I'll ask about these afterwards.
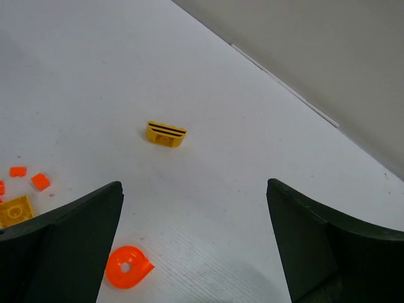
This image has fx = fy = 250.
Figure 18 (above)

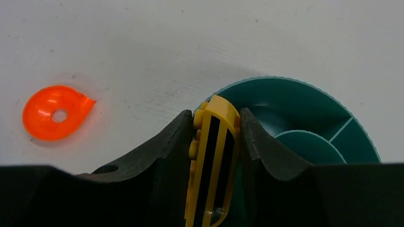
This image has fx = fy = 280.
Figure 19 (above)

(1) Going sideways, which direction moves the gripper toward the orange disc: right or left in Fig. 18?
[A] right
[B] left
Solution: [B] left
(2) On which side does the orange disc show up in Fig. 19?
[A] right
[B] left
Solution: [B] left
